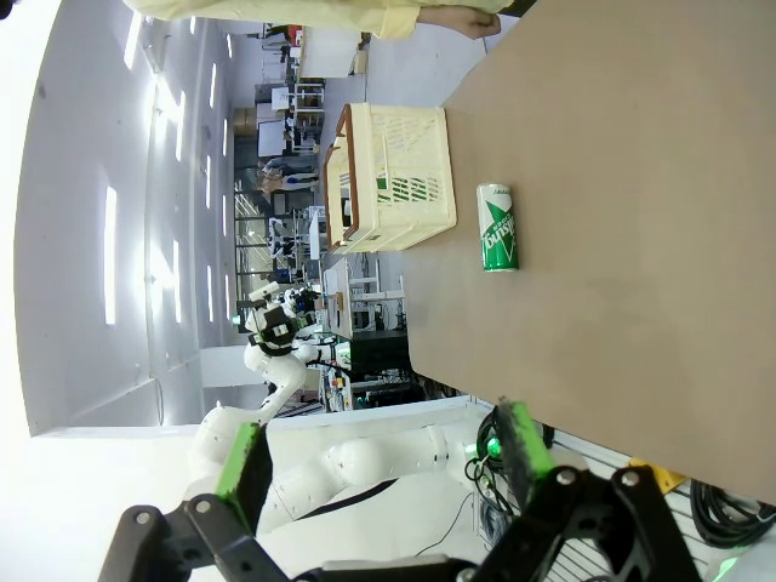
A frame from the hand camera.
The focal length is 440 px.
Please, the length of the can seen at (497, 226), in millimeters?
Roughly 126 millimeters

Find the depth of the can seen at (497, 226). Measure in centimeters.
Roughly 62.0 centimeters

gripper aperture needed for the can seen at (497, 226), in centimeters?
Roughly 5.3 centimeters

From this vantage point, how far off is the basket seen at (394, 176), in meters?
Roughly 0.799 meters

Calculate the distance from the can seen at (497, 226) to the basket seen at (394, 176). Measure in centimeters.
Roughly 26.3 centimeters

